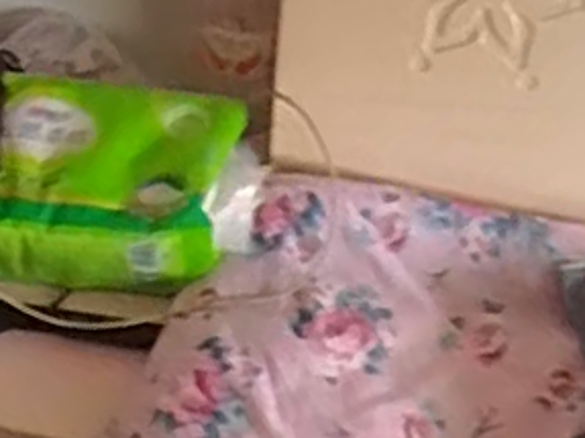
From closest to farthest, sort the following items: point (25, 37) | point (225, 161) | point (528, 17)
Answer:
1. point (528, 17)
2. point (225, 161)
3. point (25, 37)

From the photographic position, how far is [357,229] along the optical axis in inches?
36.05

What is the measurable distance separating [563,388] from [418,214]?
180 millimetres

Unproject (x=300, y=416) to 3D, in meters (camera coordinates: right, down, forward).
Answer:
(0.006, 0.145, 0.831)

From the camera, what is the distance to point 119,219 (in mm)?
897

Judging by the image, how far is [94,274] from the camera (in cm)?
92.3

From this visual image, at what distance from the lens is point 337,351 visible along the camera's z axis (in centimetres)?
86.1

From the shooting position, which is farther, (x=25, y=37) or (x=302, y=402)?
(x=25, y=37)

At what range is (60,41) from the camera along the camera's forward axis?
109.4 centimetres

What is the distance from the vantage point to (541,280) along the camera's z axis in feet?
2.95

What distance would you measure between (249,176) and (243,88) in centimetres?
10.4

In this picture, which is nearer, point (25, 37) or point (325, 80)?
point (325, 80)

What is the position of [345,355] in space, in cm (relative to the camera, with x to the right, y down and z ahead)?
(4.0, 10.3, 85.9)

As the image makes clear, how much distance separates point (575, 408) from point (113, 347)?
36.1 centimetres

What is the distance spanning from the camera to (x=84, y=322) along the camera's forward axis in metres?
0.91

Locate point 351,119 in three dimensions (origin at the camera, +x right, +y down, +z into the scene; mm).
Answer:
(47, -79, 907)

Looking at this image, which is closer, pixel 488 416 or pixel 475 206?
pixel 488 416

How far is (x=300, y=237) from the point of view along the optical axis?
3.008ft

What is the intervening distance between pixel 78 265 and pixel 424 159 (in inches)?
11.46

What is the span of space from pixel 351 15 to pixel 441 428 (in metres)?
0.32

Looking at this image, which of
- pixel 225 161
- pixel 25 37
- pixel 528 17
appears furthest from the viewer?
pixel 25 37

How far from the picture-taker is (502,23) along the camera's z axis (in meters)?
0.84

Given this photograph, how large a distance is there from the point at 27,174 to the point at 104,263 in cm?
9.6
